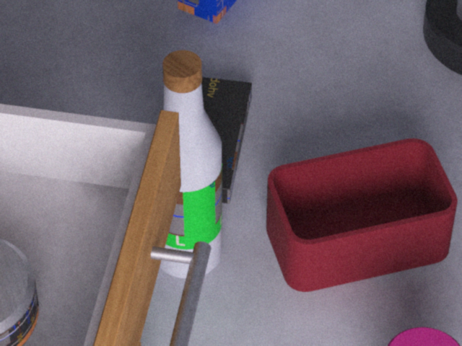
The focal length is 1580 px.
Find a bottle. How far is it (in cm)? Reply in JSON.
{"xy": [195, 163], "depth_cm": 125.2}
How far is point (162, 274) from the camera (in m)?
1.362
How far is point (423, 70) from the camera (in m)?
1.525
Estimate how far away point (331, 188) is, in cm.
139.3
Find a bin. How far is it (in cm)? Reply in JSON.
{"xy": [356, 205], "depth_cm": 140.9}
